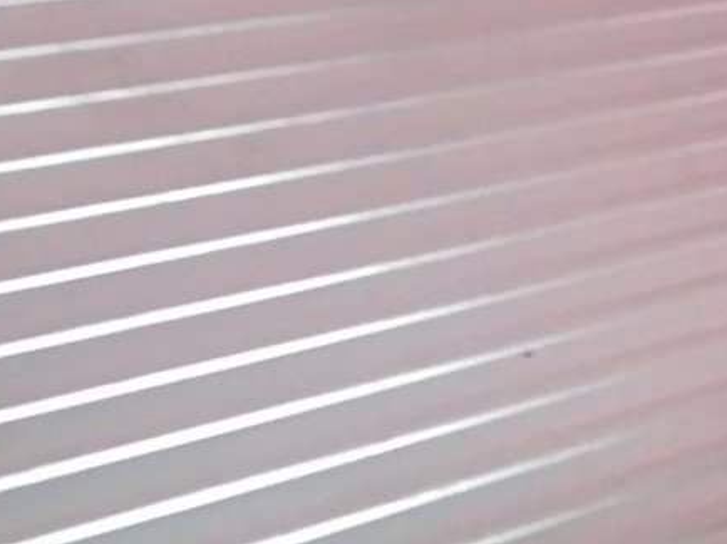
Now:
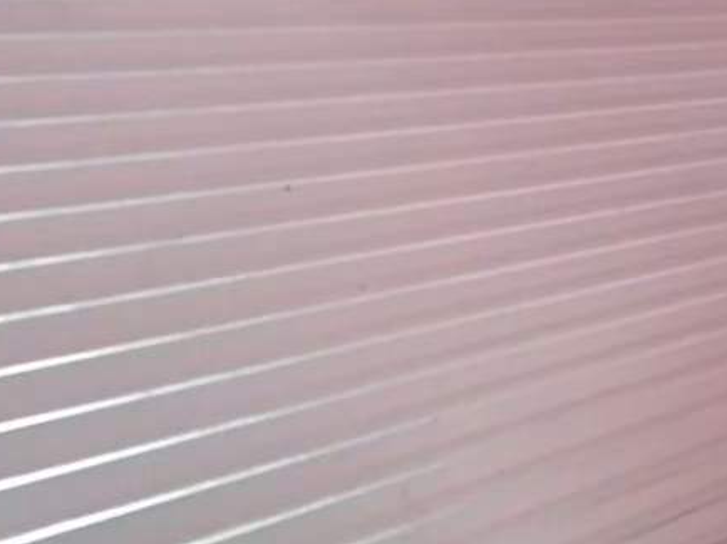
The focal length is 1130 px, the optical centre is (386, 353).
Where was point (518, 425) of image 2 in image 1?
[418, 159]
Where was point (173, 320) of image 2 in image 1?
out of view
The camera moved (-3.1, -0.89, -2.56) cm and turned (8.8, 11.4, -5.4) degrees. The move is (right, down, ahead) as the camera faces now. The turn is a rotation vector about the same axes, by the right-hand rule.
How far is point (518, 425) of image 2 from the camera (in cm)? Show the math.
Same point in image 1: (418, 159)
Lens distortion: small, but non-square pixels can throw off triangulation
Depth: about 12.6 cm
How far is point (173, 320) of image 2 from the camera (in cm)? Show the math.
Same point in image 1: out of view, so can't triangulate
Depth: about 10.9 cm
